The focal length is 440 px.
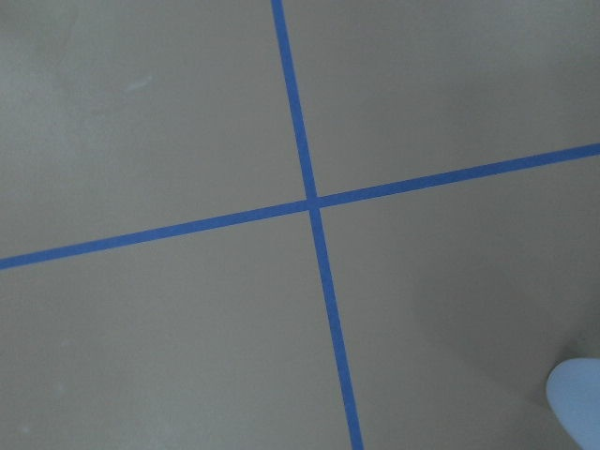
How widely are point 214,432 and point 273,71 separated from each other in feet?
1.10

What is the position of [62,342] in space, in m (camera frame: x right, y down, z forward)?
(-0.224, 0.108, 0.409)

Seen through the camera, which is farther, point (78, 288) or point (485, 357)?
point (78, 288)

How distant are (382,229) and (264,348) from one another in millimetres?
151

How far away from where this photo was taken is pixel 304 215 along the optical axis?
0.40m

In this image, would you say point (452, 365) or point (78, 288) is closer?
point (452, 365)

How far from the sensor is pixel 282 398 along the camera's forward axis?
39.2 cm

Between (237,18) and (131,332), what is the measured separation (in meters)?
0.31

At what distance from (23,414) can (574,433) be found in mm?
472

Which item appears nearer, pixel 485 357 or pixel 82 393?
pixel 485 357

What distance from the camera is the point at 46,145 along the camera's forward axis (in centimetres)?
41.8

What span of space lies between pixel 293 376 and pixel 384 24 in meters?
0.33

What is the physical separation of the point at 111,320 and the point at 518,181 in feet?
1.28

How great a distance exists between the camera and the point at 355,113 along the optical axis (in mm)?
396

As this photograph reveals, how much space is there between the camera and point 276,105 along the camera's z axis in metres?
0.40

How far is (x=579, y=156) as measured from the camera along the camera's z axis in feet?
1.25

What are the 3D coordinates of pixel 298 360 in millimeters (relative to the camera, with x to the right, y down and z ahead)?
(-2, 119, 392)

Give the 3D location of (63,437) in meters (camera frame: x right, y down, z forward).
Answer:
(-0.222, 0.196, 0.405)

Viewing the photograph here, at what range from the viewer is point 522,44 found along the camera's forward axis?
1.270 feet

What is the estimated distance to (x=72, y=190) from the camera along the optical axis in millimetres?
414

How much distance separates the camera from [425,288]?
15.19 inches
